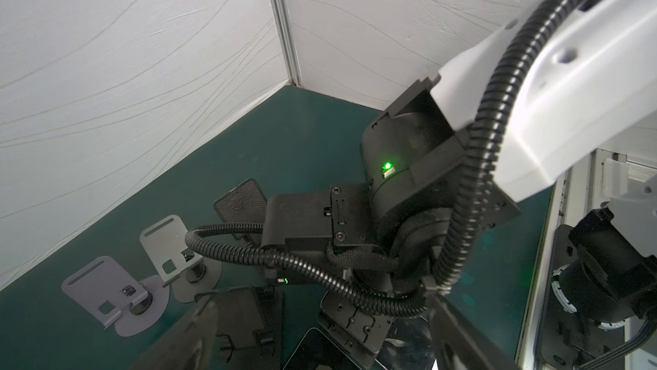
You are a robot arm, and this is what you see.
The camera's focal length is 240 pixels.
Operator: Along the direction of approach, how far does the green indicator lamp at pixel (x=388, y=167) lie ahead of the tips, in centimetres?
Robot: The forward distance from the fingertips along the gripper's pointing direction to the green indicator lamp at pixel (x=388, y=167) is 5.7cm.
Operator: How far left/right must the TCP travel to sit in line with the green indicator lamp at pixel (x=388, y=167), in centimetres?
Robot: To be in line with the green indicator lamp at pixel (x=388, y=167), the fingertips should slide 3.8cm to the right.
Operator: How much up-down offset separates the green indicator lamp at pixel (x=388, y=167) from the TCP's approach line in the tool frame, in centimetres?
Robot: On the wrist cam picture, the green indicator lamp at pixel (x=388, y=167) is away from where the fingers aim, vertically, by 3.1cm up.
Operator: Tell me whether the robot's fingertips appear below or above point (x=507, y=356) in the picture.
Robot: In the picture, the robot's fingertips are above point (x=507, y=356).
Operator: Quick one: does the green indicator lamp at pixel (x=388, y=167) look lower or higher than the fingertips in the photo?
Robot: In the photo, the green indicator lamp at pixel (x=388, y=167) appears higher than the fingertips.
